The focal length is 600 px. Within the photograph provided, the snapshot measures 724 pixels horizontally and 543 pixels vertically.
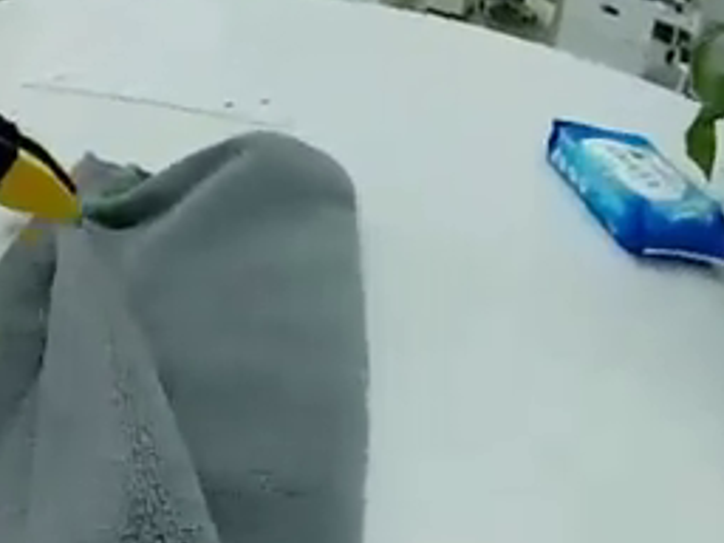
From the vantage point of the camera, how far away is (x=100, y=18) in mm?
757

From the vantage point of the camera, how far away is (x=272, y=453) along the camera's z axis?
0.207m

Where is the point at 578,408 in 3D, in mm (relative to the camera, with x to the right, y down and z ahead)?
(108, 63, 273)

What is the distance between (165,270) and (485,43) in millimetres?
724

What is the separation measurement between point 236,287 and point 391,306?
0.273 ft

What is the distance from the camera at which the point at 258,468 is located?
20.1 cm

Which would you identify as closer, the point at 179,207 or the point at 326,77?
the point at 179,207

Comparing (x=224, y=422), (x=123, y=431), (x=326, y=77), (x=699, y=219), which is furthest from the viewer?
(x=326, y=77)

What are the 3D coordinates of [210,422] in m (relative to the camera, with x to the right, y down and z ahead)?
(-0.055, 0.057, 0.212)

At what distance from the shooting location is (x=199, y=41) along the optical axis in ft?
2.204

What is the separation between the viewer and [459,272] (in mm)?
347

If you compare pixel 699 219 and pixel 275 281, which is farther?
pixel 699 219

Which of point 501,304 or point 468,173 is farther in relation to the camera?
point 468,173

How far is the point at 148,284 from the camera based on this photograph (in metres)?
0.266

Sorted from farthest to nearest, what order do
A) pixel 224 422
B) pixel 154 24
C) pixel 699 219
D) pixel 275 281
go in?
pixel 154 24
pixel 699 219
pixel 275 281
pixel 224 422

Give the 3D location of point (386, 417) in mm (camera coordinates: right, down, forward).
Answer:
(12, 61, 250)

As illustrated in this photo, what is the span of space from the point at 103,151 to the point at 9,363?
0.234 m

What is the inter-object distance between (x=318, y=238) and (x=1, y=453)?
0.186 metres

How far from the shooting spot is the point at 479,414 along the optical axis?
0.261 meters

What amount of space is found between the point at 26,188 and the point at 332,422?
183 millimetres

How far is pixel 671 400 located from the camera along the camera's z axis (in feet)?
0.952

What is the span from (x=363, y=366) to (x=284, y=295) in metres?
0.050

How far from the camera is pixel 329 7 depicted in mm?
911
